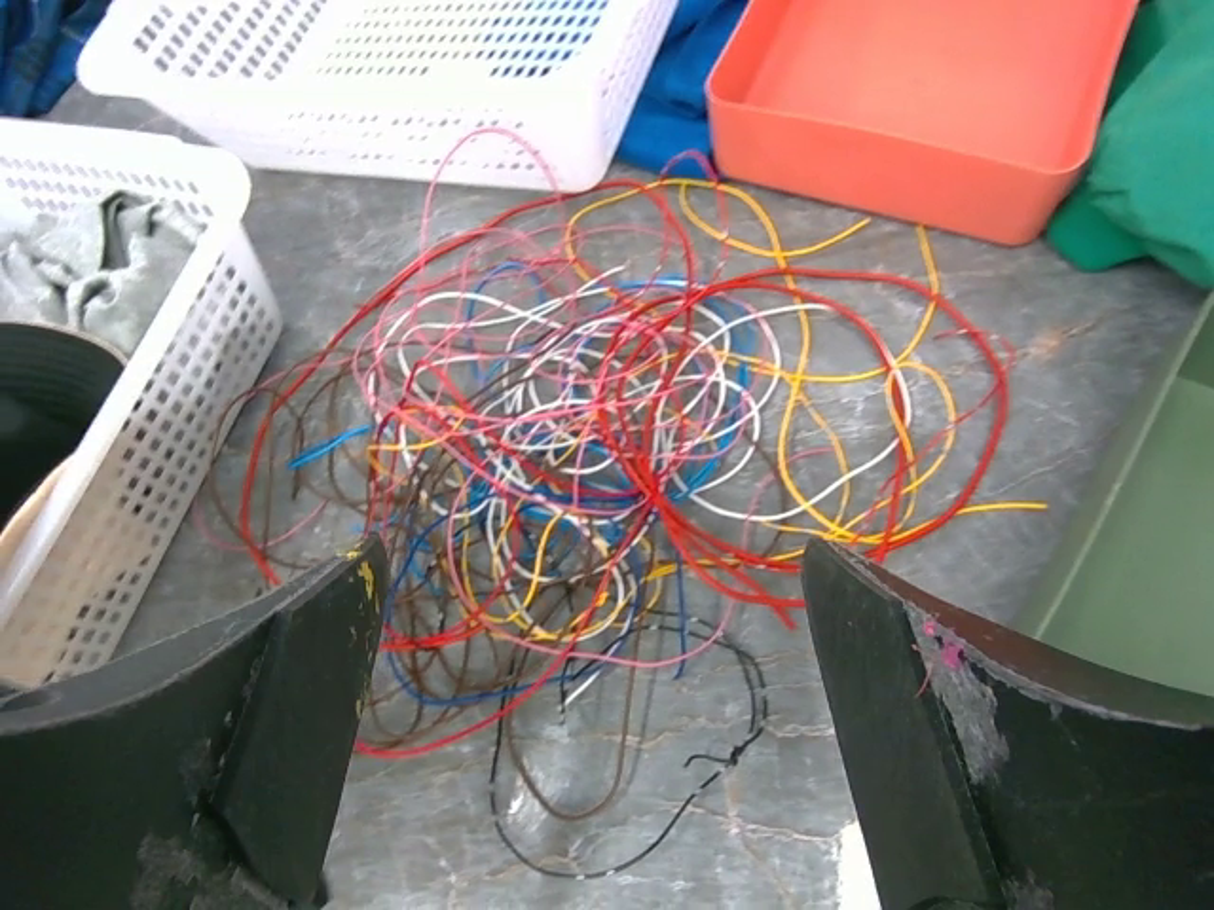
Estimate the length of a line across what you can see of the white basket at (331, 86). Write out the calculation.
True span ≈ 30.0 cm
Edge pixels: (112, 95), (636, 95)
Span in pixels = 636 - 112 = 524 px
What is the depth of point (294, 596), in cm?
11.2
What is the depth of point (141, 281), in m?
0.373
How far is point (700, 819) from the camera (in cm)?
30.5
